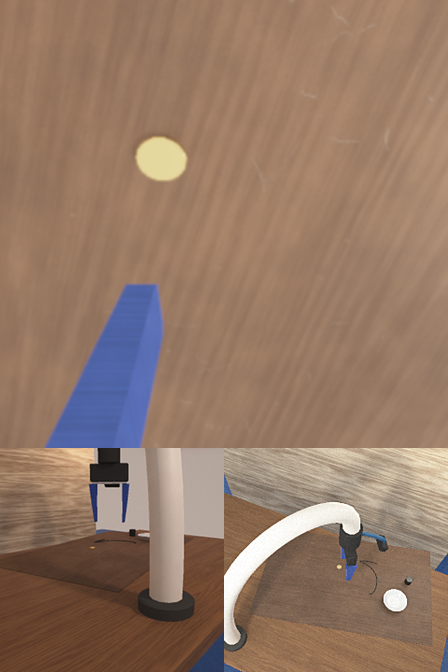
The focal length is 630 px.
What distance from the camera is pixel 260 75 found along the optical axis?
0.22 meters

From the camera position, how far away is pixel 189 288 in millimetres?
285

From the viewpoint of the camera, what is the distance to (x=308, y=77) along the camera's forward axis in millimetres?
220

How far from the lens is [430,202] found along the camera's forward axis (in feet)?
0.81

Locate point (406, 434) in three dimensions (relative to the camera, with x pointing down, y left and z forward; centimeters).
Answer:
(10.8, -9.4, 33.3)

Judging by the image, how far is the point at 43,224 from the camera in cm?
27.0

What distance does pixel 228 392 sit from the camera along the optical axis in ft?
1.06

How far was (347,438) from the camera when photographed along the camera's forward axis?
1.110 ft

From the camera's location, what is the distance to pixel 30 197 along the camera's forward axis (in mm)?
262

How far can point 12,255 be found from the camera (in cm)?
28.1

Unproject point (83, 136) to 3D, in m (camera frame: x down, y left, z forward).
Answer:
(-0.034, 0.053, 0.243)
